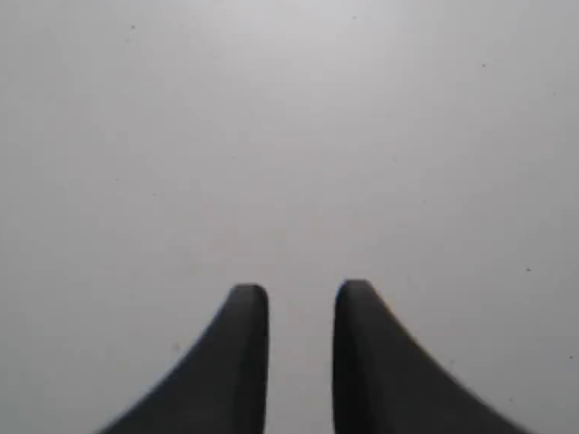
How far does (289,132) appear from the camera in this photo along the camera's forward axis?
0.733 ft

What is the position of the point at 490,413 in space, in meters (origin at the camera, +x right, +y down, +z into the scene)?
(0.023, 0.022, 0.079)

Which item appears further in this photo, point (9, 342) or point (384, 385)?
point (9, 342)

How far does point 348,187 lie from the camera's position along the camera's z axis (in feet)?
0.741

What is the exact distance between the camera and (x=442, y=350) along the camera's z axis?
23.1cm

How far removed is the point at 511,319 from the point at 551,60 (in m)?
0.089

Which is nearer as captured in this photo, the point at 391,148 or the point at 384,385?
the point at 384,385

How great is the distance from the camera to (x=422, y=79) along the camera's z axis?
0.228 metres

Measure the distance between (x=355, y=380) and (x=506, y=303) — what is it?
0.151 m

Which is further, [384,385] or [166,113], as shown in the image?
[166,113]

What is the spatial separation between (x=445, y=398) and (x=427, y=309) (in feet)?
0.497

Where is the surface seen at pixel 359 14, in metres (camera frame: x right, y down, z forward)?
(0.023, -0.068, 0.225)

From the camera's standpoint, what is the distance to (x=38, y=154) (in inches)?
8.47

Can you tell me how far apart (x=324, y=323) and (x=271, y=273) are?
2.4 cm

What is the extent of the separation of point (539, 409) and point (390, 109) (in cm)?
11.2

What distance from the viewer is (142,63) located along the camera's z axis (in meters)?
0.218

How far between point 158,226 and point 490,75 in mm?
122

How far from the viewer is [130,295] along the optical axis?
0.219 meters

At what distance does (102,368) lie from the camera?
219mm

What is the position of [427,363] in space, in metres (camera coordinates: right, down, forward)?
(0.018, 0.019, 0.090)

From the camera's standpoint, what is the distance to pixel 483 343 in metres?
0.232
